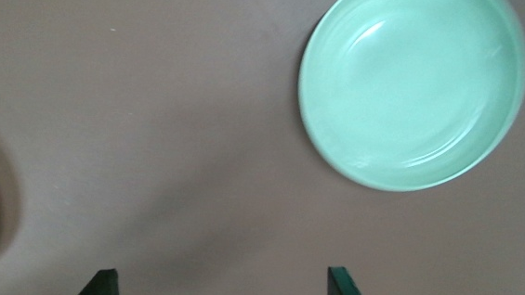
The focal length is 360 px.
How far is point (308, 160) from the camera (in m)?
0.359
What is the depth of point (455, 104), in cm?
34.2
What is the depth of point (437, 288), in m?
0.383
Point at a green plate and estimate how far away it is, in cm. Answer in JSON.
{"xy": [413, 74], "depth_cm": 33.8}
